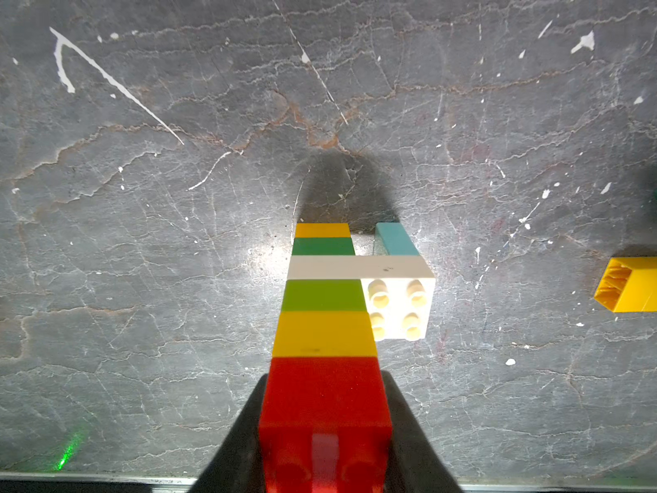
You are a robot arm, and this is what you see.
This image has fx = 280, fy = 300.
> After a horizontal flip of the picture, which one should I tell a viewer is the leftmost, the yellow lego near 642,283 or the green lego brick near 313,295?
the yellow lego
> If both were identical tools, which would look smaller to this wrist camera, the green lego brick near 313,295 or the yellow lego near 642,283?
the yellow lego
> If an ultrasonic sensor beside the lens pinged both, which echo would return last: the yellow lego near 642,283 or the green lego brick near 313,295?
the yellow lego
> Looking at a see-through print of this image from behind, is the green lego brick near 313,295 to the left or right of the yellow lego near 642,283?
right
